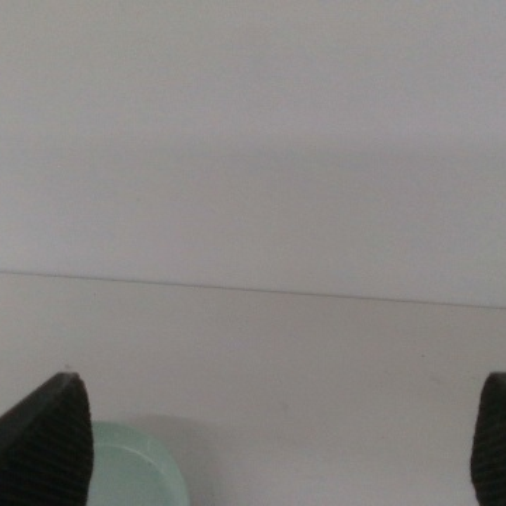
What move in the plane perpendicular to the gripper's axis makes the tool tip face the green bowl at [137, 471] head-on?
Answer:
Left by 94 mm / down by 262 mm
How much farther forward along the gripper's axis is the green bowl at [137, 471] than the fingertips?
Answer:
313 mm
